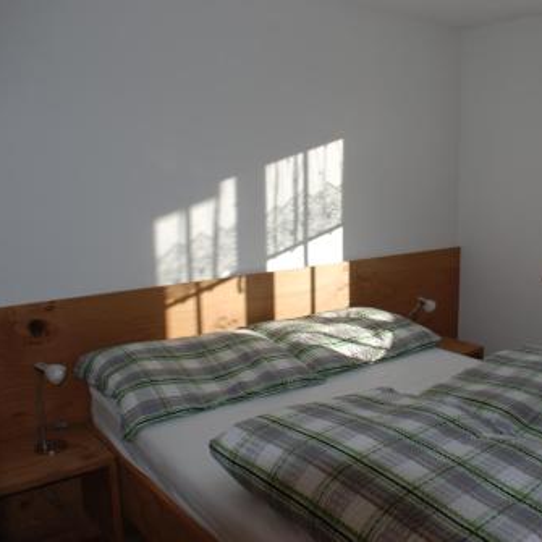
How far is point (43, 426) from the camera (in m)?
2.310
